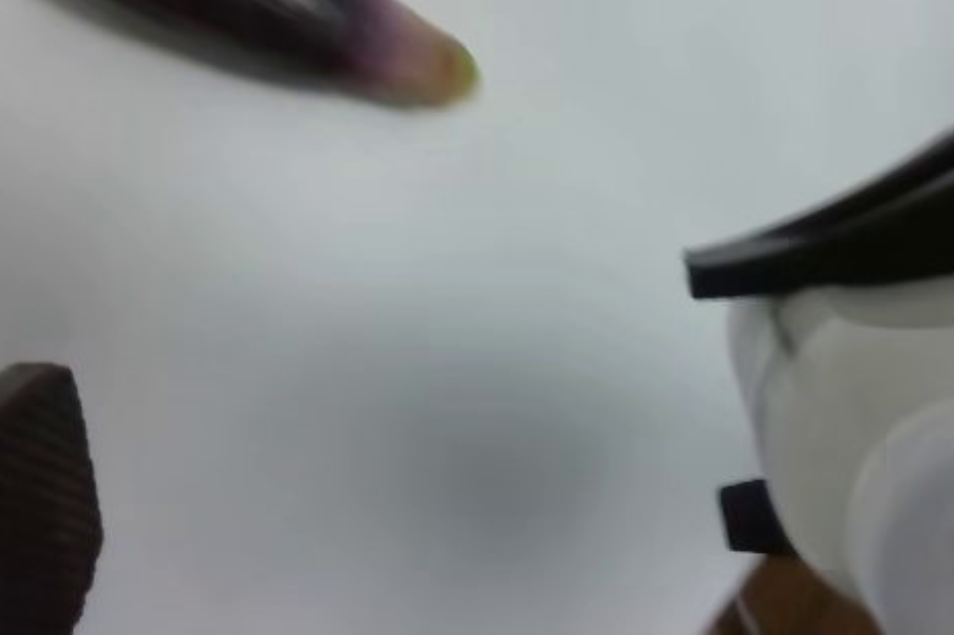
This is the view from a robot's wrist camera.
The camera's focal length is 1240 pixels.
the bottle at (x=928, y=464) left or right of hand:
right
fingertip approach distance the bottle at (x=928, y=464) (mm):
48
